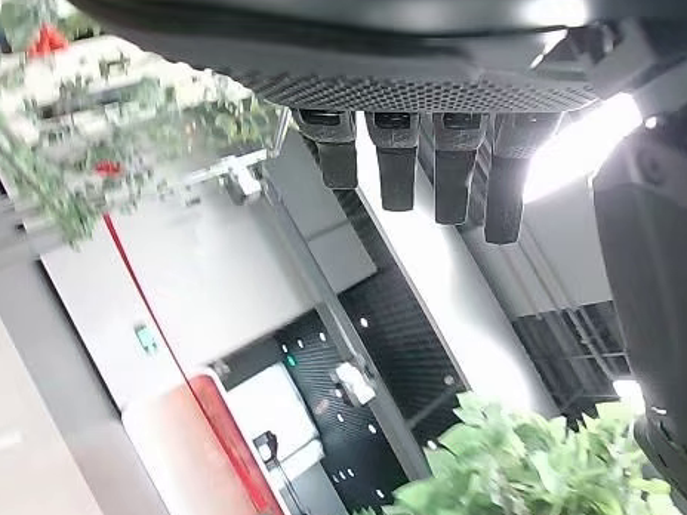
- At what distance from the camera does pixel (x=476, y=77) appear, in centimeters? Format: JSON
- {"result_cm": 6.2}
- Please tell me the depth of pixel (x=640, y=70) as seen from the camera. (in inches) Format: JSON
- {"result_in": 2.1}
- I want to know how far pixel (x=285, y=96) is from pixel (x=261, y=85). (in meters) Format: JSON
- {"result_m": 0.008}
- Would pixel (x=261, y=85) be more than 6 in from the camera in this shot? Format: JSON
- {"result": false}
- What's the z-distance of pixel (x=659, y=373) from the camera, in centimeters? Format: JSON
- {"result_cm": 7.8}
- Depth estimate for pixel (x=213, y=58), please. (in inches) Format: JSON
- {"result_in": 2.5}
